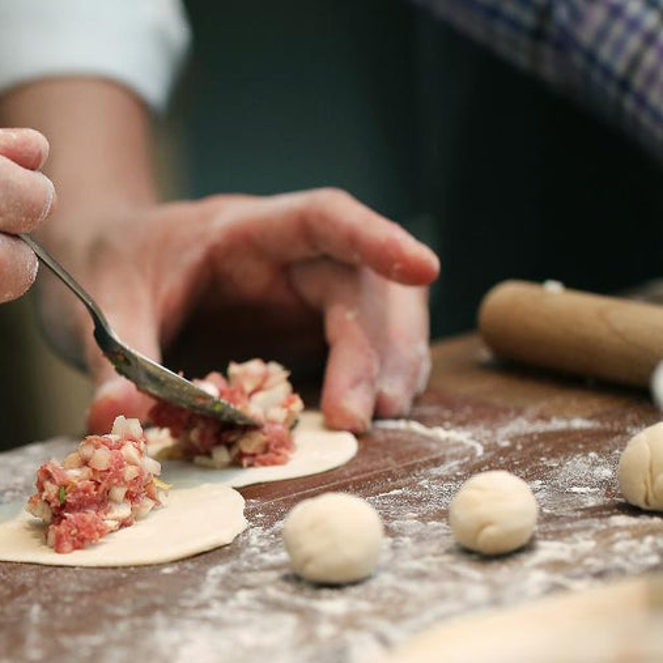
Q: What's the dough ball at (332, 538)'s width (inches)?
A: 1.0
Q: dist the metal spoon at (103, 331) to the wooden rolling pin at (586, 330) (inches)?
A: 7.2
